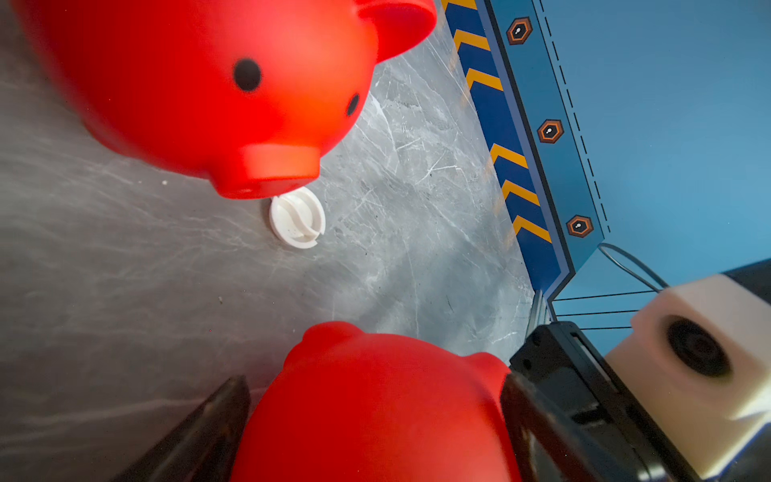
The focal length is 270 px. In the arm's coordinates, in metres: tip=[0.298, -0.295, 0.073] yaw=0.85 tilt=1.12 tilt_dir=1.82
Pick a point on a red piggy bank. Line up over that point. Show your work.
Red piggy bank: at (376, 407)
Going straight down, the gripper lands at: (377, 389)
Offset right in the image ≈ -0.017 m
Offset up in the image ≈ -0.002 m
Image right, in the arm's axes = (cos(yaw), sin(yaw)) = (cos(0.85), sin(0.85)) = (0.660, 0.751)
Image up, in the arm's axes = (-sin(yaw), cos(yaw)) = (-0.751, 0.660)
Move = offset right × image right + offset up × image up = -0.017 × (0.660, 0.751) + (-0.002) × (-0.751, 0.660) = (-0.010, -0.014) m
Goal = tip + move = (0.298, -0.295) + (-0.010, -0.014) = (0.288, -0.309) m
Distance to move = √((-0.010)² + (-0.014)²) = 0.017 m
Lined up before the move (within 0.02 m)? 0.017 < 0.02, so yes
